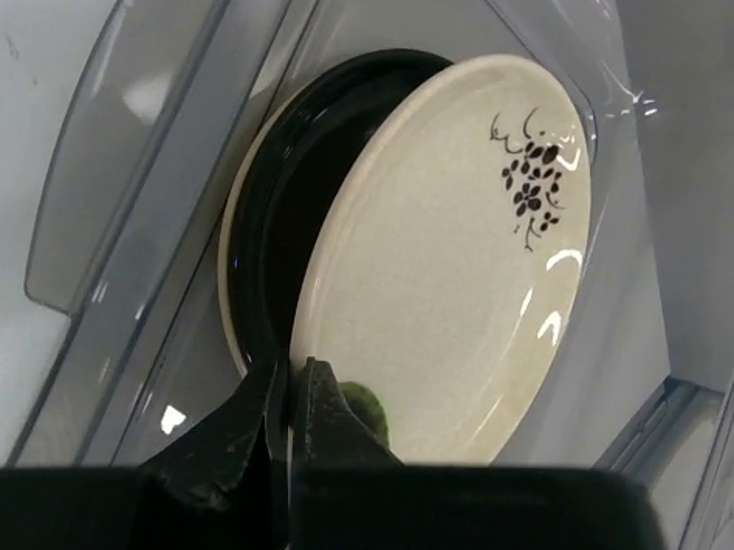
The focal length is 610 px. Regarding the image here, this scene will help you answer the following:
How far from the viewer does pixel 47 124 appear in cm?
17.1

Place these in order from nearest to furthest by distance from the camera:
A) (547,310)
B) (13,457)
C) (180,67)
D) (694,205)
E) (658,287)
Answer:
(13,457) → (180,67) → (547,310) → (694,205) → (658,287)

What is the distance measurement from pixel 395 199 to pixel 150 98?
84 mm

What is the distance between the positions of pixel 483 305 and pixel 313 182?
3.03 inches

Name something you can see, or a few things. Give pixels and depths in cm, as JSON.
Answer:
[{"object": "black plate", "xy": [298, 186], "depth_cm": 20.1}, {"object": "cream plate", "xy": [460, 264], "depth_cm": 21.1}]

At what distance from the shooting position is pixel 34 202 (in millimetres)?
170

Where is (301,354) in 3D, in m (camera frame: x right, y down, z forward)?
(-0.015, 0.018, 0.138)

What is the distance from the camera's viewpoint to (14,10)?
16.2 centimetres

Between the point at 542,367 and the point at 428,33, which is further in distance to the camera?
the point at 428,33

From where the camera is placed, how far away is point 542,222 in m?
0.23

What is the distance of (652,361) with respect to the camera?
1.432 feet

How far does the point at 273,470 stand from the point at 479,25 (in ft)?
0.83

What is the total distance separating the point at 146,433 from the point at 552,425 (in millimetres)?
247

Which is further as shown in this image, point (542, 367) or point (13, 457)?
point (542, 367)

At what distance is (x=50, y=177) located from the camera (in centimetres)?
17.2

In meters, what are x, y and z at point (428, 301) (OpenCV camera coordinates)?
(0.020, 0.009, 0.204)

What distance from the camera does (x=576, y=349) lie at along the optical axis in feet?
1.21

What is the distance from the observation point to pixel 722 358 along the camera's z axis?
47.5 cm
